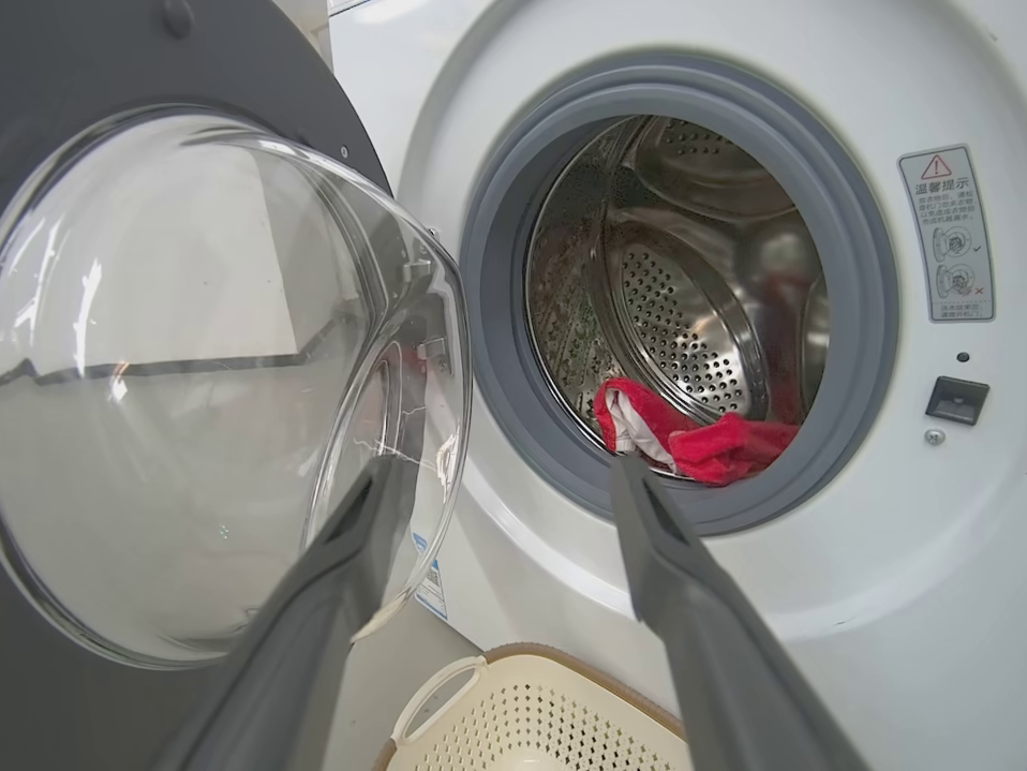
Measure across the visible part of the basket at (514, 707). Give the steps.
Actual size ≈ 23.2 cm
Edge pixels: (405, 707), (659, 707)
Apparent size = 659 - 405 = 254 px
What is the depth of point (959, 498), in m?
0.276
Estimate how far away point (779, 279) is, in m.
0.633
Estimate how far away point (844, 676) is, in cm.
34.0
